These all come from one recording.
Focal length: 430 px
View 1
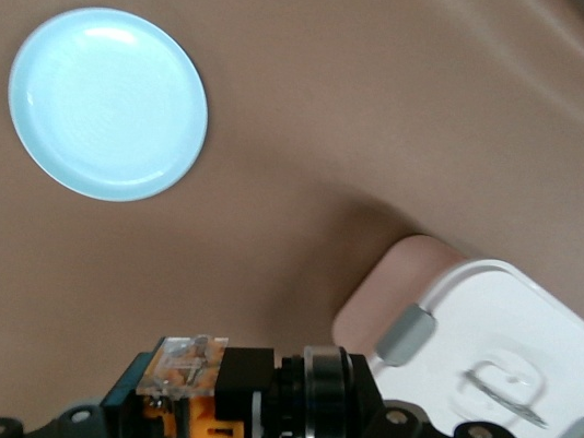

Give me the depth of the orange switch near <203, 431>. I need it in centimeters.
12
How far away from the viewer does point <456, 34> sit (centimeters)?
49
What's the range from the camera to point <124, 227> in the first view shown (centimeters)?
48
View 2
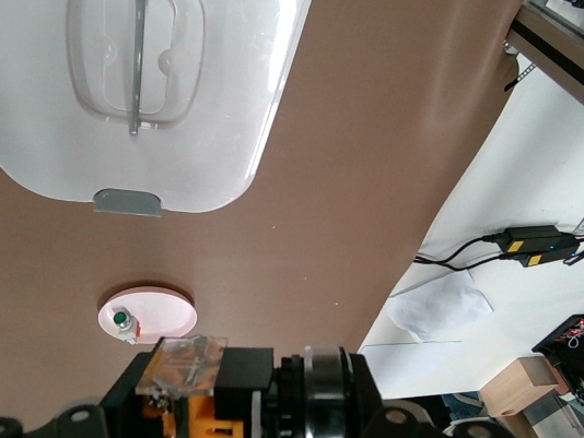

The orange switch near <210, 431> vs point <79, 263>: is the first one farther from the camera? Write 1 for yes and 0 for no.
0
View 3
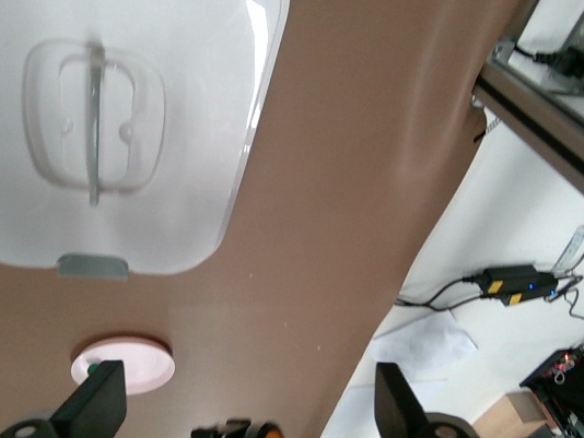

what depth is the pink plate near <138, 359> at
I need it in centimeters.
77
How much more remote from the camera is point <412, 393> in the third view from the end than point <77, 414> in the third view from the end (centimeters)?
34
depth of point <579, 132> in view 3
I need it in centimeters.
39
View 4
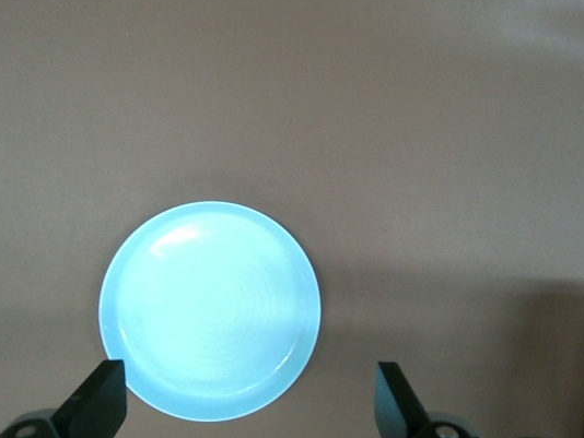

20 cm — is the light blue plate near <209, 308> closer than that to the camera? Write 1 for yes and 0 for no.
0
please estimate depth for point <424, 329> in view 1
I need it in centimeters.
42
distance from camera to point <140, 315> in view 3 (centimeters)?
70
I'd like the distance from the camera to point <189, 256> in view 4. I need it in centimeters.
37
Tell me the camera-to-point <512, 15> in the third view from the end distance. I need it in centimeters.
49
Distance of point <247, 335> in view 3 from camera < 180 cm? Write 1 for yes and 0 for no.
1
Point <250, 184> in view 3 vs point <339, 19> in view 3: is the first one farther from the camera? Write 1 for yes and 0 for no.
1
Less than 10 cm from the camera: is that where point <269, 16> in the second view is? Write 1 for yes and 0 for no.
0
